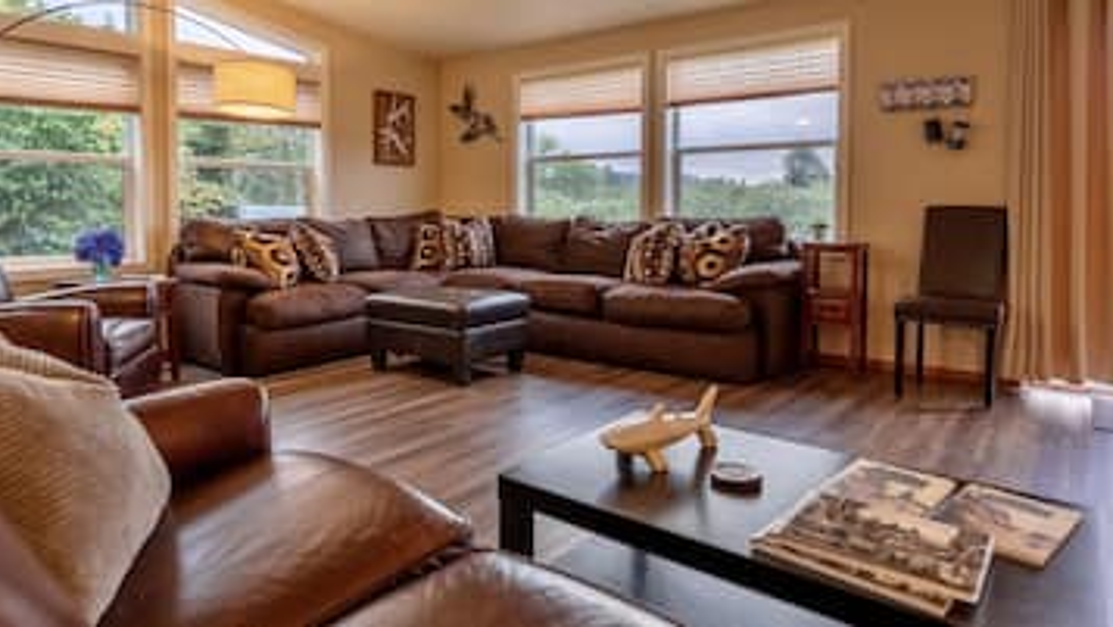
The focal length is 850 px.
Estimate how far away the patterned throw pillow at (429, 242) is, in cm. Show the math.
Opposite edges: (432, 221), (432, 270)
Actual span ≈ 33.2 cm
Apparent span = 270 - 221 = 49 px
Distance from the camera = focal length * actual span / apparent span = 850 * 33.2 / 49 = 575.9 cm
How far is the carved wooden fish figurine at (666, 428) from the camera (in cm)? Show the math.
Opposite edges: (599, 442), (719, 392)
Actual span ≈ 29.4 cm
Apparent span = sqrt((719 - 599)^2 + (442 - 392)^2) = 130 px
Distance from the camera = focal length * actual span / apparent span = 850 * 29.4 / 130 = 192.2 cm
